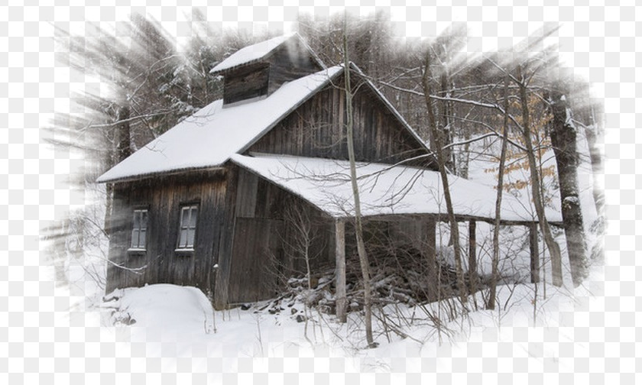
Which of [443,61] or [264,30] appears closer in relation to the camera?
[443,61]

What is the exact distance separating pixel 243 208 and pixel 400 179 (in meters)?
4.22

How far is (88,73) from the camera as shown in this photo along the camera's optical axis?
1750cm

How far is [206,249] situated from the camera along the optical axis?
1344 centimetres

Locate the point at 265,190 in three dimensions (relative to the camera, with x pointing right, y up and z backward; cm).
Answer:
(-136, 5, -1353)

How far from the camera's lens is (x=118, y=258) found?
16.8 m

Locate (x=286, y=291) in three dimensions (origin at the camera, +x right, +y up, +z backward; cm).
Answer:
(-84, -240, -1336)

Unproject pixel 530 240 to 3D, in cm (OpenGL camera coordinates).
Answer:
(519, -118, -1361)

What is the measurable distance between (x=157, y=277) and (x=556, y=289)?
10.1m

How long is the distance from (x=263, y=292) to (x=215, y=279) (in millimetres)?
1216

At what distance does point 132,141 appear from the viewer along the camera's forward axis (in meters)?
27.6

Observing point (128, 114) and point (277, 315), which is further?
point (128, 114)

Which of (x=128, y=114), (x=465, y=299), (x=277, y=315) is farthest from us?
(x=128, y=114)

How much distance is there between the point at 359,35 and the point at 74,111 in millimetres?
8296

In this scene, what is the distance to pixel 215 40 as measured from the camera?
25911mm

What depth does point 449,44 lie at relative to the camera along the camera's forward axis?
12.5 meters

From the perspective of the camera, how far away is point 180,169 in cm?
1340

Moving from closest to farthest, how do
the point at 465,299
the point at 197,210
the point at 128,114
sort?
the point at 465,299 < the point at 197,210 < the point at 128,114

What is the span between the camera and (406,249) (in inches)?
585

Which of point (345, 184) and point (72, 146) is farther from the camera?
point (72, 146)

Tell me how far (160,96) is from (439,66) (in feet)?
53.8

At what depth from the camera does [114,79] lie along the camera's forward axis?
21.1m

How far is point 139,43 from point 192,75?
122 inches
